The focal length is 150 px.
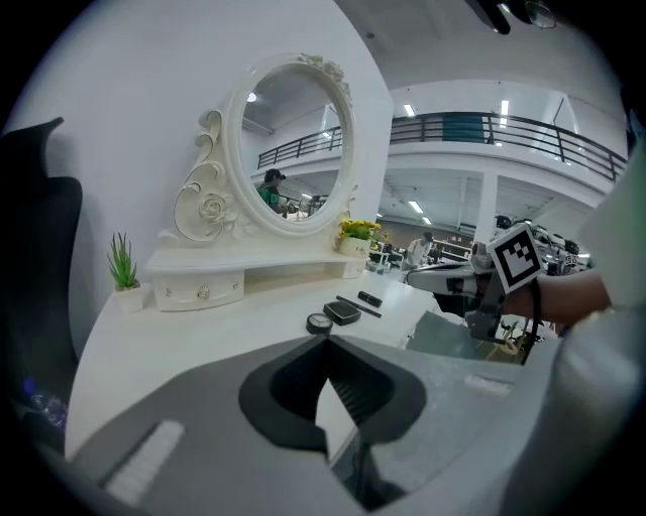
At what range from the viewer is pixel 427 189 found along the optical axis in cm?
322.2

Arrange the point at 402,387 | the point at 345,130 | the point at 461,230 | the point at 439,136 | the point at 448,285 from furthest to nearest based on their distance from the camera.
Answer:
the point at 461,230 > the point at 439,136 > the point at 345,130 > the point at 448,285 > the point at 402,387

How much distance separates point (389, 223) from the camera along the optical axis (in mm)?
4848

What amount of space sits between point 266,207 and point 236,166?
5.11 inches

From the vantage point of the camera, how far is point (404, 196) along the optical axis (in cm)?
399.8

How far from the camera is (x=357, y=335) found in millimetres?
278

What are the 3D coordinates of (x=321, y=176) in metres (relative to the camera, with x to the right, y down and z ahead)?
(-0.081, -2.284, 3.907)

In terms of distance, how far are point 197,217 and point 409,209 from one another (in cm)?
509.8

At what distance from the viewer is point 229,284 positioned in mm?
272

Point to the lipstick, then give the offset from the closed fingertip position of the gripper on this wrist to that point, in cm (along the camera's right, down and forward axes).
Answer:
(371, 299), offset (13.0, 6.5, 31.5)

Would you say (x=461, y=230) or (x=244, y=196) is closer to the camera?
(x=244, y=196)

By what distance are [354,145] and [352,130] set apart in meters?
0.067

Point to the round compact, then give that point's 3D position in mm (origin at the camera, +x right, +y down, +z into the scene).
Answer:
[318, 324], at (-11, 116, 260)

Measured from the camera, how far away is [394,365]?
61 mm

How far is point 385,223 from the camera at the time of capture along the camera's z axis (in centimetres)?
484.7

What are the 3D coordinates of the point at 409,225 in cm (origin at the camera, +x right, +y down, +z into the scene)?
(274.8, -110.6, 450.8)

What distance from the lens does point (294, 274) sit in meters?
0.535

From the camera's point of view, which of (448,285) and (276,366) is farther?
(448,285)

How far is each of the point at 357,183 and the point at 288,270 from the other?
51.4 centimetres
